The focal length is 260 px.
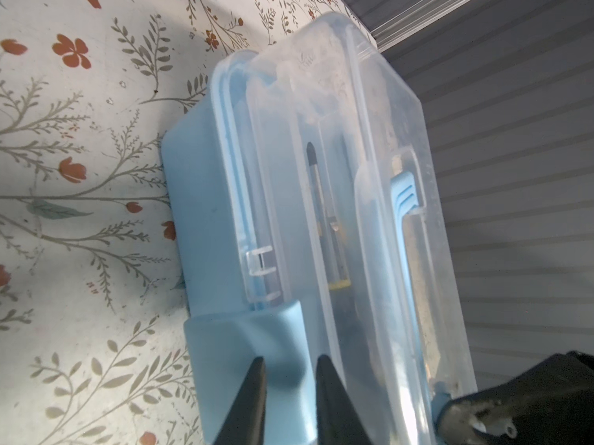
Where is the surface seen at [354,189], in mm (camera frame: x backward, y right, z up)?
(-99, 21, 11)

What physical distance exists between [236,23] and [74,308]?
0.25m

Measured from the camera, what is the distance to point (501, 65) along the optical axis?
1.798 ft

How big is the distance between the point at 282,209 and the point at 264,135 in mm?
31

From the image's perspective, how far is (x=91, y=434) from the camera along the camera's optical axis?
0.12m

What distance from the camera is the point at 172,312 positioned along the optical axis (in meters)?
0.16

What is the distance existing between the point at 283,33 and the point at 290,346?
1.058 ft

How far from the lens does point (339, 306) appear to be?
107 mm

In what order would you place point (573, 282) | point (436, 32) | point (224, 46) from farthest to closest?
point (436, 32) → point (573, 282) → point (224, 46)

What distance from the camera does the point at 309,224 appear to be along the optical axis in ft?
0.36

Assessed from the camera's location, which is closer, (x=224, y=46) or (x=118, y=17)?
(x=118, y=17)

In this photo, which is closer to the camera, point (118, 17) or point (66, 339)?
point (66, 339)

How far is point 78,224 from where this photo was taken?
0.13 meters

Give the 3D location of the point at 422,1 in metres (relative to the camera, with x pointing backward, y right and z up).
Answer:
(-0.593, 0.278, 0.461)

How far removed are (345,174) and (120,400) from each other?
14.9 centimetres

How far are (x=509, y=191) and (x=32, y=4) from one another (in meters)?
0.72

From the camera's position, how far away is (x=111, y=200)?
140mm

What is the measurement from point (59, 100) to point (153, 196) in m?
0.06

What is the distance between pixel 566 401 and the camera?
12.0 cm

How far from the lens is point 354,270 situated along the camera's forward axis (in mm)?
103

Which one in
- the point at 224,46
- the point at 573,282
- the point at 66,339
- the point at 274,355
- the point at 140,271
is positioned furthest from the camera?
the point at 573,282

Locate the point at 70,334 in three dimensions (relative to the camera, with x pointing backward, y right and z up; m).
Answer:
(-0.119, -0.104, -0.048)

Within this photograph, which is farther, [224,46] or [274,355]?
[224,46]
